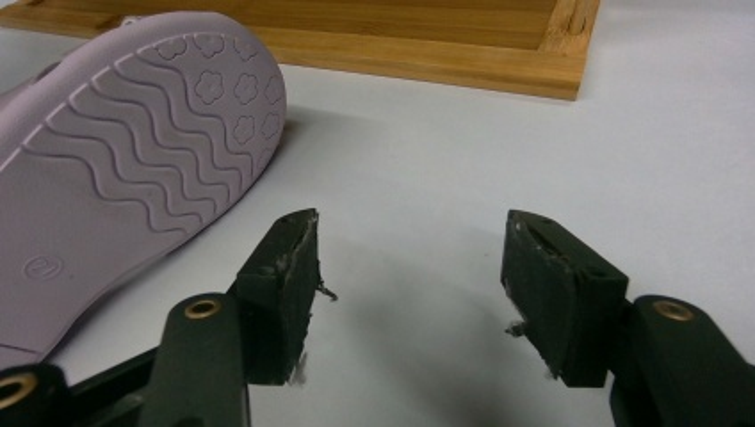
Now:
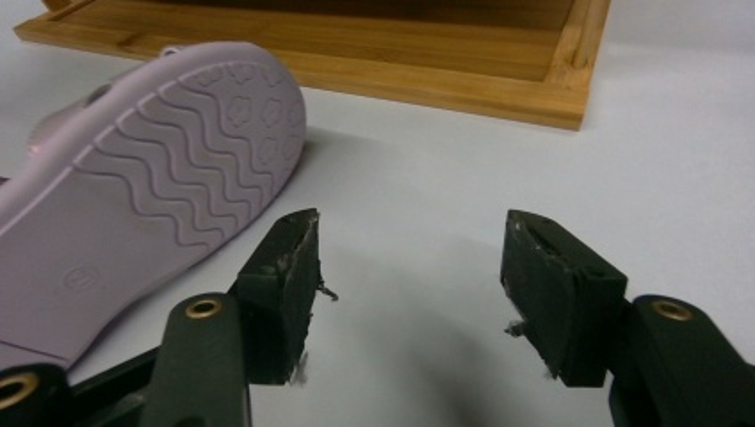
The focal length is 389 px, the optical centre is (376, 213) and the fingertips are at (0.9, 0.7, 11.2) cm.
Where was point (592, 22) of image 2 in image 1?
out of view
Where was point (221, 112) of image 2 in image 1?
[188, 88]
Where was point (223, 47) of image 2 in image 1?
[186, 16]
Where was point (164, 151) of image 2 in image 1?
[126, 131]
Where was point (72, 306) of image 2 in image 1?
[37, 298]
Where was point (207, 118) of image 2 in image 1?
[172, 94]
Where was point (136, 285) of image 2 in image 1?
[109, 274]
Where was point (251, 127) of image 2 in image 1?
[224, 104]
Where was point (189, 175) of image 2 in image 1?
[157, 156]
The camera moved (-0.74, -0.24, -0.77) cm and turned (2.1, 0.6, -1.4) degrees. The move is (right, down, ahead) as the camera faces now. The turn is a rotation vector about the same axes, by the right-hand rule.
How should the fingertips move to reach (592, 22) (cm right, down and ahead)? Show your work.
Match in image 1: out of view, so can't triangulate
Depth ≈ 21.0 cm
Right of the camera ≈ 11.8 cm
Down from the camera ≈ -10.5 cm
From the fingertips = (right, down, depth) - fingertips = (11.8, -10.5, 21.0) - (0.9, 0.7, 11.2) = (10.9, -11.2, 9.8) cm
Between the fingers? no
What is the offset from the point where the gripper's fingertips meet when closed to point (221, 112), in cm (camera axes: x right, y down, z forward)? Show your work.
Match in image 1: (188, 88)
Lens distortion: small
Corrected for the turn = (188, 88) rotated by (-2.1, -0.6, 1.4) degrees = (188, 98)
Disparity in x = 188 - 221 = -33 px
Pixels from centre = 188 - 376 = -188 px
Depth = (focal length · move right - pixels from centre · move ahead) / disparity = (389 · (-0.74) - (-188) · (-0.77)) / (-33) = (-287.86 - 144.76) / (-33) = -432.62 / (-33) = 13.1 cm
Right of the camera = (x - centre x) · depth / focal length = (221 - 376) · 13.1 / 389 = -5.2 cm
Down from the camera = (y - centre y) · depth / focal length = (112 - 213) · 13.1 / 389 = -3.4 cm
From the fingertips = (right, down, depth) - fingertips = (-5.2, -3.4, 13.1) - (0.9, 0.7, 11.2) = (-6.1, -4.1, 1.9) cm
Between the fingers? no
